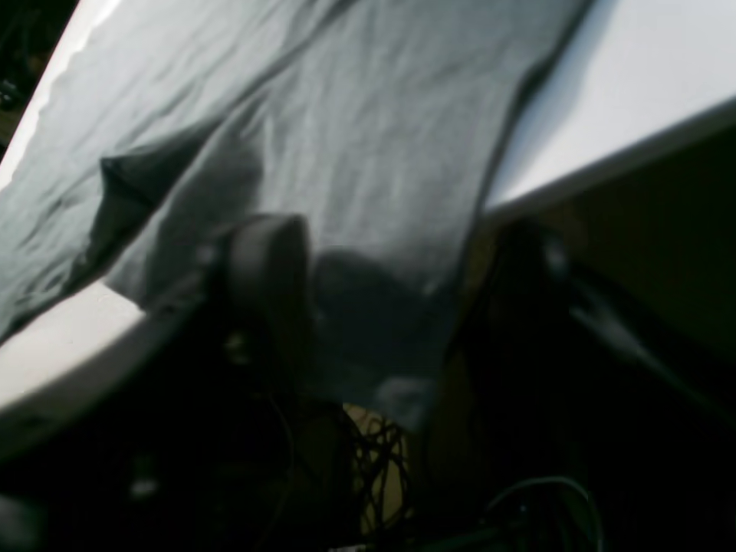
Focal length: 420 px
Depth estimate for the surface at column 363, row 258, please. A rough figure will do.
about 100 mm
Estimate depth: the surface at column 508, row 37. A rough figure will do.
about 96 mm
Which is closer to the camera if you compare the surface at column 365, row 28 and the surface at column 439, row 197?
the surface at column 439, row 197
